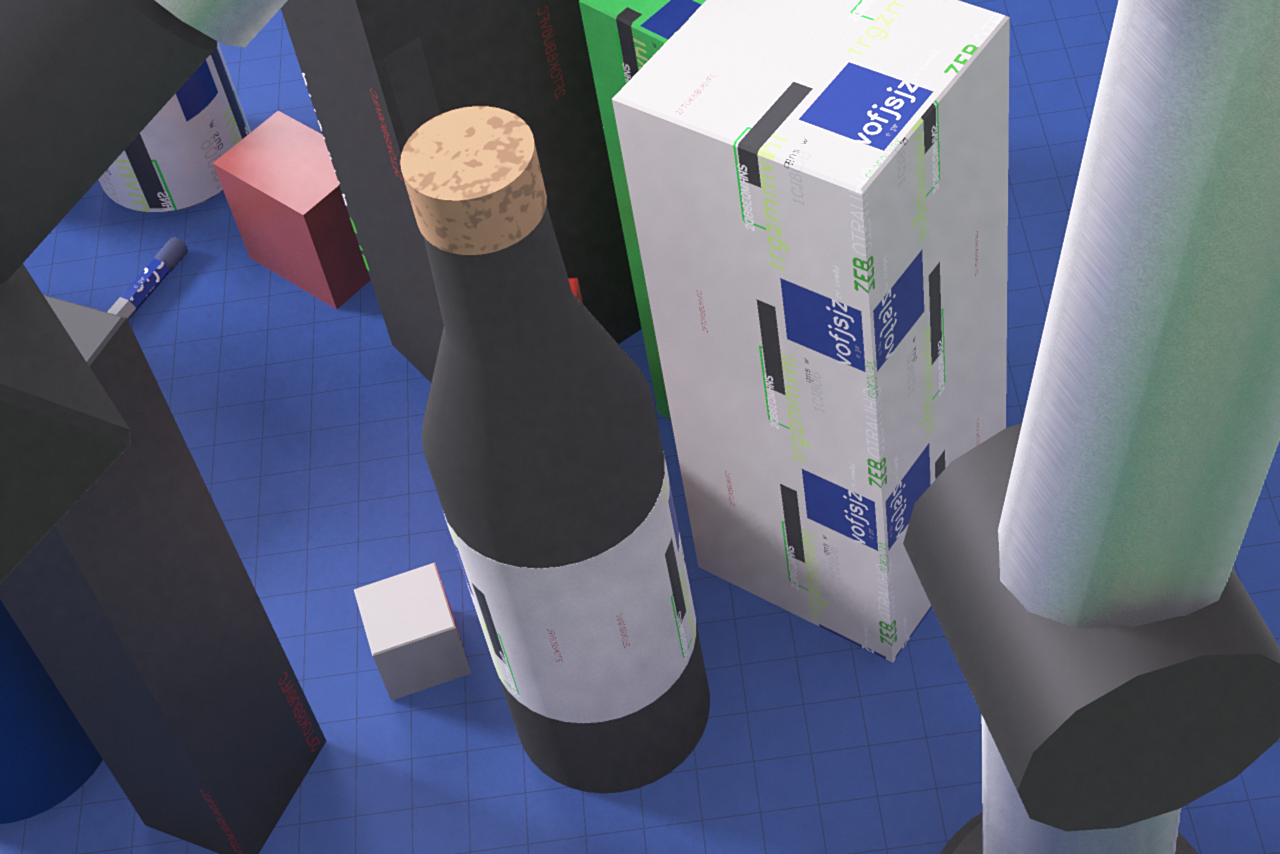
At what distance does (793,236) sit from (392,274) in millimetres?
219

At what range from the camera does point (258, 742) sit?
601 mm

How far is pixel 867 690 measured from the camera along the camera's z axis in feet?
2.06

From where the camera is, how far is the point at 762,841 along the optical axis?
0.60 m

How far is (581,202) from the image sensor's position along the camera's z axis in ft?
2.21

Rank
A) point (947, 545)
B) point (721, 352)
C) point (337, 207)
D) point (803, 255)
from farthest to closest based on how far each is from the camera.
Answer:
point (337, 207) > point (721, 352) > point (803, 255) > point (947, 545)

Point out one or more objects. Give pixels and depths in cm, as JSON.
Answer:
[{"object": "box", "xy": [824, 283], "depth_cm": 51.3}]

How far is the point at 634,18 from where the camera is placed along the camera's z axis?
1.842ft

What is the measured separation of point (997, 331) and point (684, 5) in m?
0.13

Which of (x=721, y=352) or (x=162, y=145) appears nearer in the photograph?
(x=721, y=352)

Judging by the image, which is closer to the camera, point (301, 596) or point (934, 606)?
point (934, 606)

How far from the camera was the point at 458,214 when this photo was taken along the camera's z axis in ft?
1.49

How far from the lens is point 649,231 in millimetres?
543

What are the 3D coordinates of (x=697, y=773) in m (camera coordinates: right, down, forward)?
(0.017, 0.103, 0.616)

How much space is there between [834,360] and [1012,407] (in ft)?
0.56

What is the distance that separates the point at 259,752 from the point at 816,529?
0.17 m

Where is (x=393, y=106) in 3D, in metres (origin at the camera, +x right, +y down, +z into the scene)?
(-0.071, -0.092, 0.597)

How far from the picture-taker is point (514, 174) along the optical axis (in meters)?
0.45
